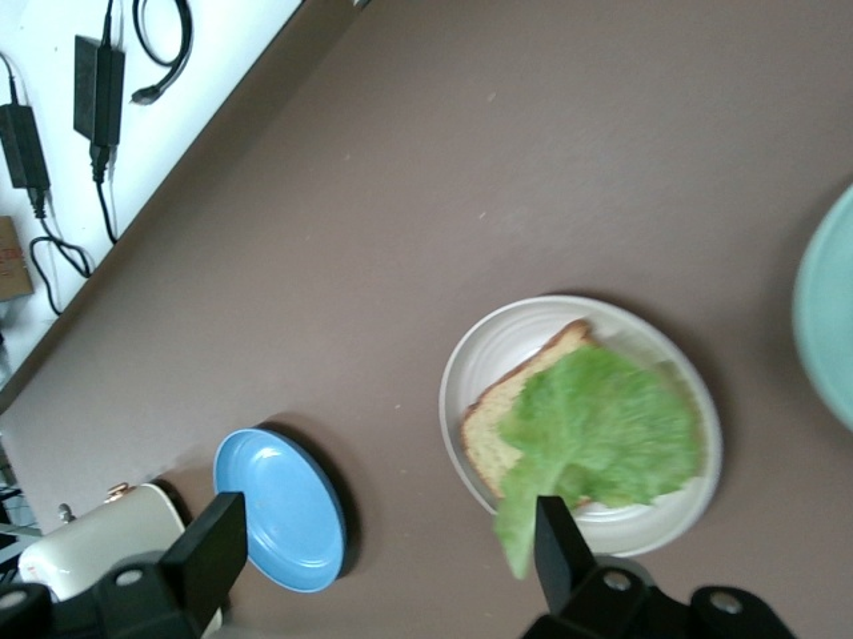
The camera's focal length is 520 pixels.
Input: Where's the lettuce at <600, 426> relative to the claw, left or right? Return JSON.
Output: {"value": "right"}
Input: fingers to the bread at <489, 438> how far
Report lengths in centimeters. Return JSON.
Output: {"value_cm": 24.0}
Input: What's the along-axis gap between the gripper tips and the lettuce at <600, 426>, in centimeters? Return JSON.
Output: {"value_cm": 16.5}
